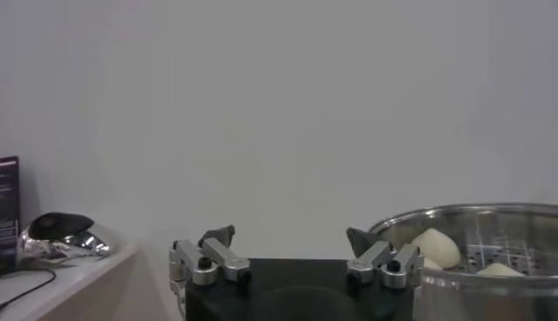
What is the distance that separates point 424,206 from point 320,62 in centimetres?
40.9

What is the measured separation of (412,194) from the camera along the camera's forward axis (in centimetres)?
66.2

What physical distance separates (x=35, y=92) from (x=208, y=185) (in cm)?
47.6

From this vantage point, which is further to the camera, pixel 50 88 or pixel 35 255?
pixel 50 88

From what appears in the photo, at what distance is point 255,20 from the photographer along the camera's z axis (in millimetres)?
642

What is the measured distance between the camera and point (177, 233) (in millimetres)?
680

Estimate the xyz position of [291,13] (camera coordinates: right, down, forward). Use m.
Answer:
(0.025, -0.331, 0.638)

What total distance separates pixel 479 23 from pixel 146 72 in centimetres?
75.9

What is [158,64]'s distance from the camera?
2.159 ft

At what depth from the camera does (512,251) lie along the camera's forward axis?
44.7 centimetres

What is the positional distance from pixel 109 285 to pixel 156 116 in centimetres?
42.7

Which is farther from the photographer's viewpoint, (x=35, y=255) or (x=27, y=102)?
(x=27, y=102)

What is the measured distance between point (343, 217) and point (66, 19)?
2.603 ft

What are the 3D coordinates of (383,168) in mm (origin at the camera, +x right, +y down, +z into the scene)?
(236, 16, 658)

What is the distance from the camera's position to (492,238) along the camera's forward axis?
468 millimetres

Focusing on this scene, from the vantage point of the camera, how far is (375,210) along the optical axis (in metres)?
0.663

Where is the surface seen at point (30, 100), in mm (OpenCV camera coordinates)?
(-602, -146, 682)

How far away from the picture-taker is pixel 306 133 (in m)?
0.656

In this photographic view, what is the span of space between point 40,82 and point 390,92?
0.822m

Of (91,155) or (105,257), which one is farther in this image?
(91,155)

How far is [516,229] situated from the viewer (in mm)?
449
